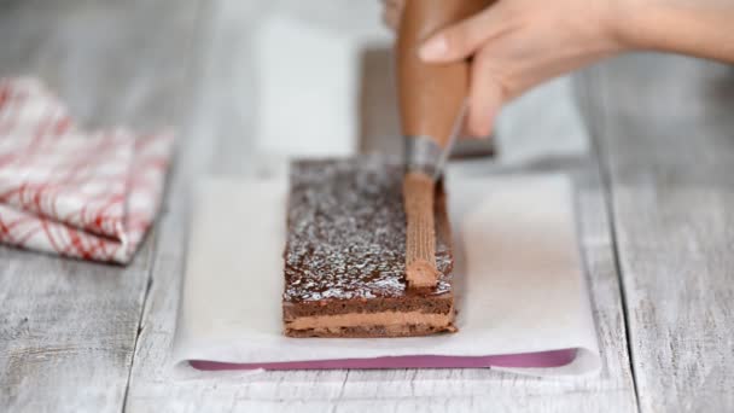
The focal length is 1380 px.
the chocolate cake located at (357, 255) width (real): 103 mm
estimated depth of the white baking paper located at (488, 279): 849 mm
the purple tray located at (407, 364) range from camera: 802 mm
